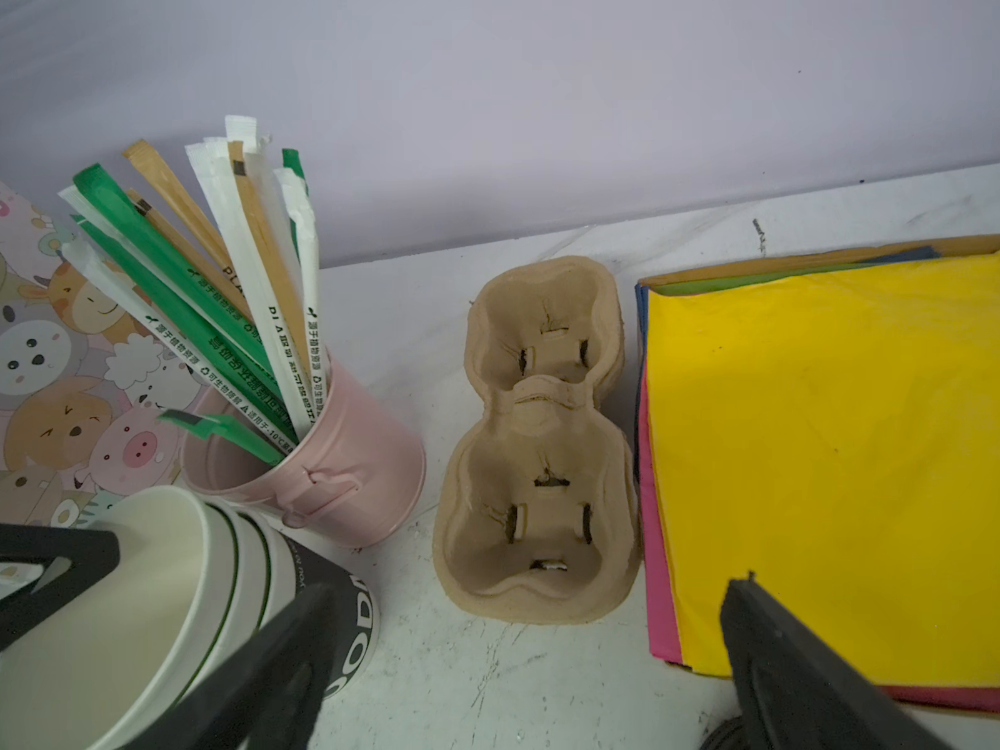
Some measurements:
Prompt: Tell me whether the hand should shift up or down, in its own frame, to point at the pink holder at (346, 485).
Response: Move the gripper down.

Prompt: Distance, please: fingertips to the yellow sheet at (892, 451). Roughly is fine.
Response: Around 0.20 metres to the yellow sheet.

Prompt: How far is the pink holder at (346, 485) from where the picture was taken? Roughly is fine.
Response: Around 0.25 metres.

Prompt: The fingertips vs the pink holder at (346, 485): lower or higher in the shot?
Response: In the shot, the fingertips appear lower than the pink holder at (346, 485).

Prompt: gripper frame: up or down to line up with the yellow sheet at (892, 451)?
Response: Move down.

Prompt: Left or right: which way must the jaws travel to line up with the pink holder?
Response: Going by the photo, left.

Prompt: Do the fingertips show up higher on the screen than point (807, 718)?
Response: Yes.

